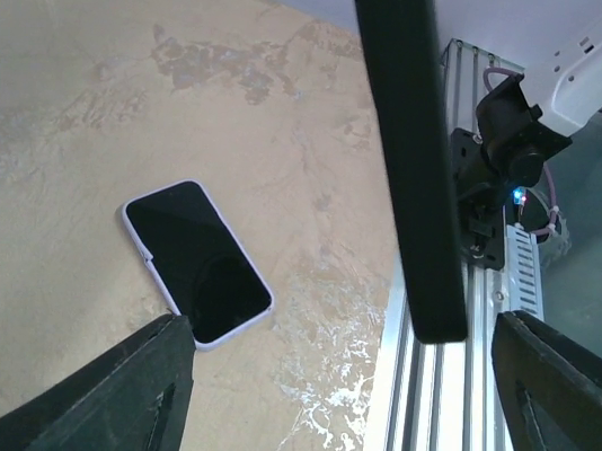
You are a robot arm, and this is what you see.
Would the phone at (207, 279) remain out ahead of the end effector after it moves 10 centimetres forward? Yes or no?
yes

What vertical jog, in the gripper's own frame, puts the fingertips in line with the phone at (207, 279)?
down: 16.0 centimetres

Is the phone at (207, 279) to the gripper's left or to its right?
left

